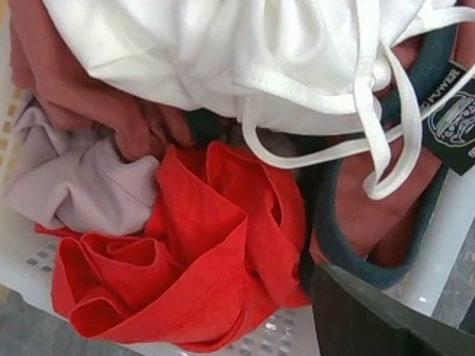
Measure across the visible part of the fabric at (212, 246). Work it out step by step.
Physical size: about 12.7 cm
Endpoints: (58, 252), (302, 243)
Size in the image = sqrt((302 - 58)^2 + (252 - 243)^2) = 244 px
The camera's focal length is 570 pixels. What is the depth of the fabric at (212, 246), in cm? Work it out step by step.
Distance = focal length * physical size / size in the image = 570 * 12.7 / 244 = 29.7 cm
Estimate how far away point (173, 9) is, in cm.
24.4
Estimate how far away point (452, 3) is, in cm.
26.2
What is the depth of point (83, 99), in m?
0.278
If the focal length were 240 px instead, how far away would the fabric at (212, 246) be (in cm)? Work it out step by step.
Distance = focal length * physical size / size in the image = 240 * 12.7 / 244 = 12.5 cm
